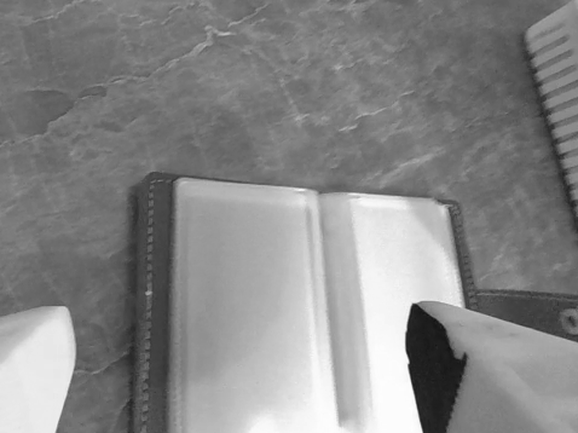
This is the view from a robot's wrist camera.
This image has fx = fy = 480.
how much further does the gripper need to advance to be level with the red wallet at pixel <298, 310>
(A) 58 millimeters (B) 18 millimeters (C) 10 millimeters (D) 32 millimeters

(A)

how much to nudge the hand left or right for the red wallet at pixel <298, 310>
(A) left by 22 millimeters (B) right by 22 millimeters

(B)

